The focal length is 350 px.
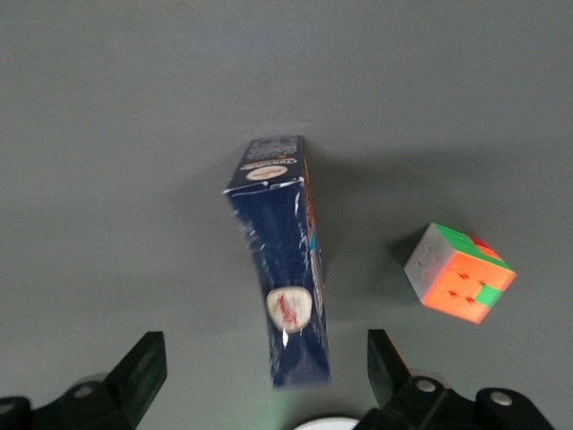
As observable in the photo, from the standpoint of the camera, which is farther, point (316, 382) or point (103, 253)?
point (103, 253)

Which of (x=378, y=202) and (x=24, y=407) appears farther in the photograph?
(x=378, y=202)

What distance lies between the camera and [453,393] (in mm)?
105

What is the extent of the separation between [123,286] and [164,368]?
0.575 feet

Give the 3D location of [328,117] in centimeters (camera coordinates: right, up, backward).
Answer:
(2.7, 7.0, -23.7)

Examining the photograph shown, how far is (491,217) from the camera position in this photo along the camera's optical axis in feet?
0.863

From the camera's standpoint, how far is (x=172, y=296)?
300 mm

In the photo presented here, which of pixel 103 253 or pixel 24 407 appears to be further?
pixel 103 253

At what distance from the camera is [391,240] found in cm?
27.2

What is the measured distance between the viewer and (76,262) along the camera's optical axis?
0.954 feet

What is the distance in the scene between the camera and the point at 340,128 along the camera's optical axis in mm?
240

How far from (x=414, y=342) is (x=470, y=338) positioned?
0.165 feet

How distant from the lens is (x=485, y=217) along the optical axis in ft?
0.863

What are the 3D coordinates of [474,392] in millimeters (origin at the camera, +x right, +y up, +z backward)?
(178, -165, -329)

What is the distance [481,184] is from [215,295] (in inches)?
8.98

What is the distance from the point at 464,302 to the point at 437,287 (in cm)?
2.1

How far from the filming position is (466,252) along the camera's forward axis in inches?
8.46

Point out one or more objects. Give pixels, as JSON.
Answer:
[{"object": "cookie box", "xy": [285, 269]}]
